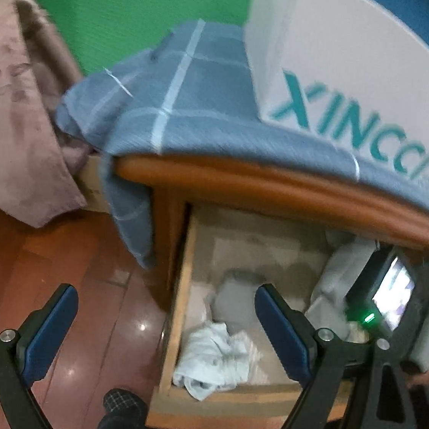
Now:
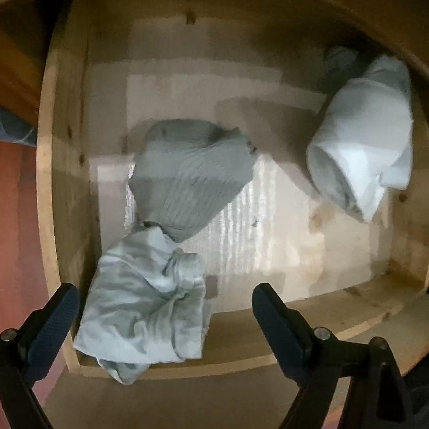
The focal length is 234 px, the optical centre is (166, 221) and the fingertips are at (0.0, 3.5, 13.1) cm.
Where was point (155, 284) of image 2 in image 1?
[223, 348]
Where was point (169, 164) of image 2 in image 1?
[235, 291]
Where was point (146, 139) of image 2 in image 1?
[224, 277]
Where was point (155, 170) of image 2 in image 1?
[228, 293]
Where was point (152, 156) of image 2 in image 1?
[227, 287]
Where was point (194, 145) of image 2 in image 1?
[249, 284]
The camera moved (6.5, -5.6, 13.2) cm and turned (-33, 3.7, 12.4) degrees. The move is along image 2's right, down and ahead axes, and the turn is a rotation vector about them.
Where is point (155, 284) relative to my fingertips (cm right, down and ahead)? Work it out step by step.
Match in image 1: (223, 348)
Lens distortion: too large to triangulate
Estimated depth ≈ 13.1 cm
Right of the camera = (x - centre x) * depth / focal length = (155 - 166) * 13.1 / 234 = -0.6 cm
Down from the camera = (y - centre y) * depth / focal length = (284 - 221) * 13.1 / 234 = 3.5 cm
From the fingertips = (right, down, depth) - fingertips = (-0.6, 3.5, 13.1) - (0.0, 3.5, 13.1) = (-0.6, 0.0, 0.0) cm
Between the fingers? yes
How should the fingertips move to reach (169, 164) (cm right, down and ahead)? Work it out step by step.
Match in image 1: (235, 291)
Lens distortion: too large to triangulate
Estimated depth ≈ 13.8 cm
Right of the camera = (x - centre x) * depth / focal length = (169 - 166) * 13.8 / 234 = 0.2 cm
Down from the camera = (y - centre y) * depth / focal length = (164 - 221) * 13.8 / 234 = -3.4 cm
From the fingertips = (right, down, depth) - fingertips = (0.2, -3.4, 13.8) - (0.0, 3.5, 13.1) = (0.2, -6.9, 0.7) cm
Between the fingers? no
